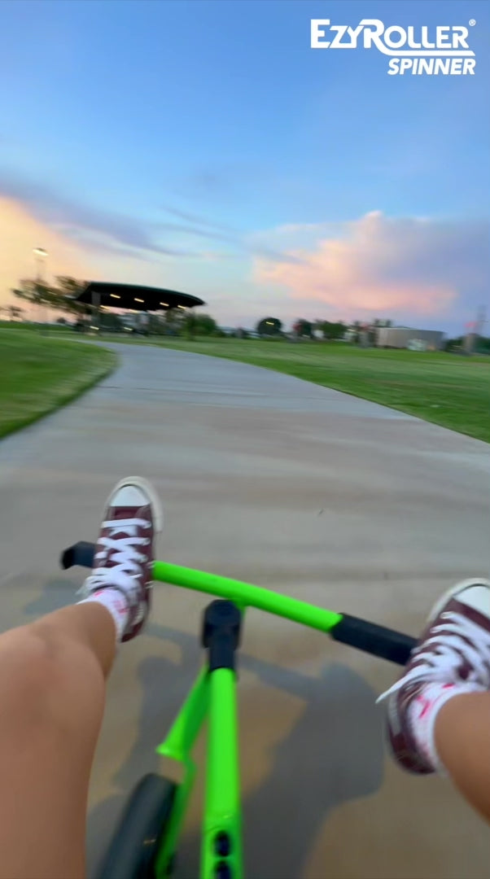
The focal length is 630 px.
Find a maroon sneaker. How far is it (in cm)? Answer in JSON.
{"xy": [127, 548], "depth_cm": 94.2}
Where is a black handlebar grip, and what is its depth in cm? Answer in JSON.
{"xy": [374, 639], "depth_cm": 78.6}
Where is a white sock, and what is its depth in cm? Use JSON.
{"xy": [429, 714], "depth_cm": 69.2}
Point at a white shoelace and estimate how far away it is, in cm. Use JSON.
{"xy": [119, 557], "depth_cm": 93.0}
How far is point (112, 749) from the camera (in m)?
0.77
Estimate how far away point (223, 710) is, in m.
0.64
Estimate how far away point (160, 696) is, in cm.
85.0
